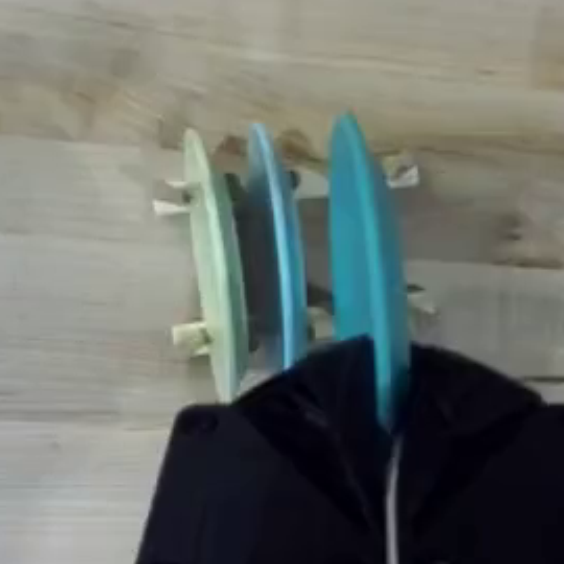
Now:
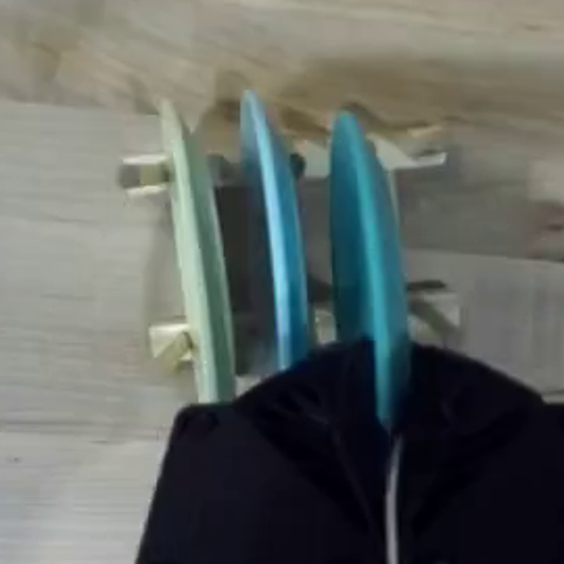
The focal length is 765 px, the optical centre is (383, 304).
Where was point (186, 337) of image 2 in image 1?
[204, 333]
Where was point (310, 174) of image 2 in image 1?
[305, 195]
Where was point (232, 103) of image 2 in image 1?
[239, 139]
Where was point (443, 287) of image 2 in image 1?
[421, 290]
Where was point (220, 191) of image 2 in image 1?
[234, 209]
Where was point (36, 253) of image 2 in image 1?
[76, 267]
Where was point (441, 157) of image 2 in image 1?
[415, 179]
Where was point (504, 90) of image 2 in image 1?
[466, 124]
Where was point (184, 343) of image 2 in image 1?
[201, 339]
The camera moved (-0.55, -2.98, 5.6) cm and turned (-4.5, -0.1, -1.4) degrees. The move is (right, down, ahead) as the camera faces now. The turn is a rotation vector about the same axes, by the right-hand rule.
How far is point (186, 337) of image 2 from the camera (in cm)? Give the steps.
In image 1: (204, 333)
Lens distortion: small
Without the rotation = (204, 333) rotated by (4.5, 0.1, 1.4) degrees = (205, 269)
Parallax in y = 269 - 337 = -68 px
Pixels from centre = 269 - 304 = -35 px
Depth = (focal length * move down - pixels from centre * move ahead) / parallax = (765 * (-2.98) - (-35) * 5.6) / (-68) = (-2279.7 - (-196)) / (-68) = -2083.7 / (-68) = 30.6 cm
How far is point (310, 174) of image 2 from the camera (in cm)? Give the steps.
In image 1: (305, 195)
Lens distortion: small
Without the rotation = (305, 195) rotated by (4.5, 0.1, 1.4) degrees = (309, 131)
Parallax in y = 131 - 174 = -43 px
Pixels from centre = 131 - 304 = -173 px
Depth = (focal length * move down - pixels from centre * move ahead) / parallax = (765 * (-2.98) - (-173) * 5.6) / (-43) = (-2279.7 - (-968.8)) / (-43) = -1310.9 / (-43) = 30.5 cm
